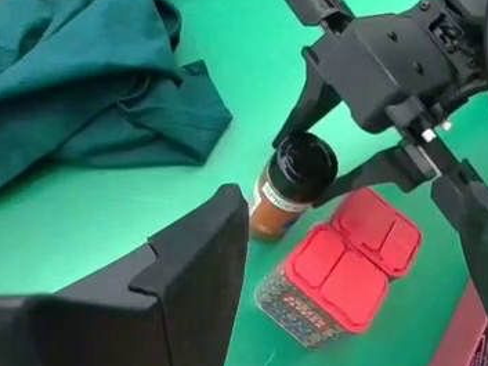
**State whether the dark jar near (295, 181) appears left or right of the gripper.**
left

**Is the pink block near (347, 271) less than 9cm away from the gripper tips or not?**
No

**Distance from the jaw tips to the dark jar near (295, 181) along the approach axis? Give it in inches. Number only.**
6.5

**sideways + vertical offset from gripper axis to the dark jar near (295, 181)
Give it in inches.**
left by 0.8, down by 3.0

